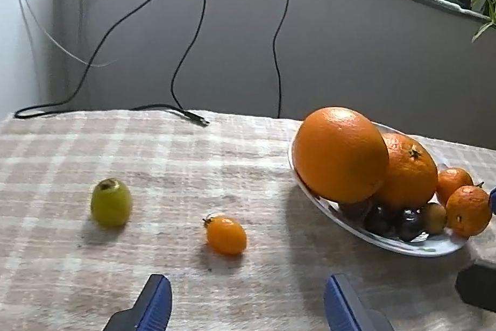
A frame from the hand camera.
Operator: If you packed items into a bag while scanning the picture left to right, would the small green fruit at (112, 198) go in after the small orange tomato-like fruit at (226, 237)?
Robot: no
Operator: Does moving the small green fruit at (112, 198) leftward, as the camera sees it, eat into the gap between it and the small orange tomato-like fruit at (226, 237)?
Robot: no
